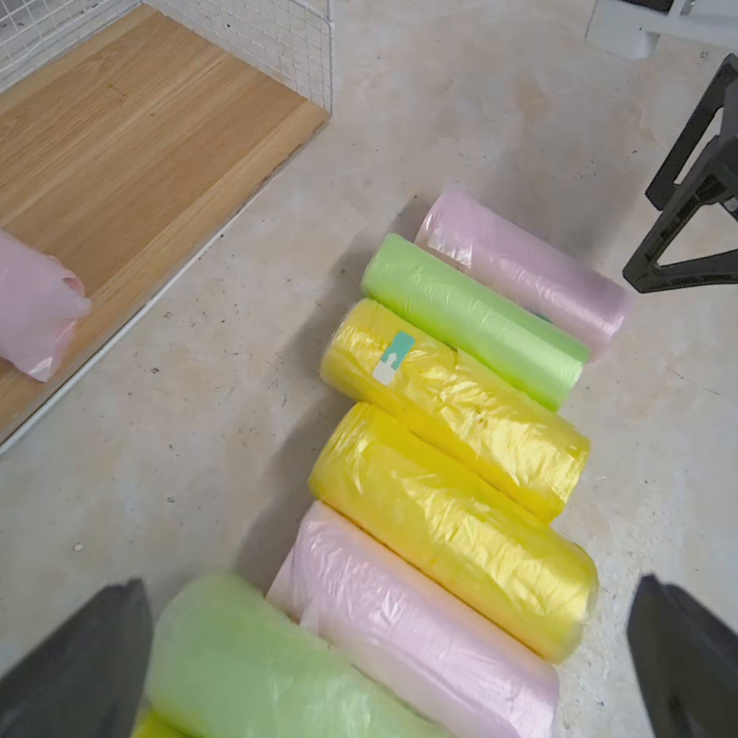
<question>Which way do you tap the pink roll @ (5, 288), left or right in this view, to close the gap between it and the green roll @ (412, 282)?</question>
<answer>right</answer>
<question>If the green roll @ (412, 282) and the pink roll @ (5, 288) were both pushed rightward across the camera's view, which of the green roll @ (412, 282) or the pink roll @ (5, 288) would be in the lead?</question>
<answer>the green roll</answer>
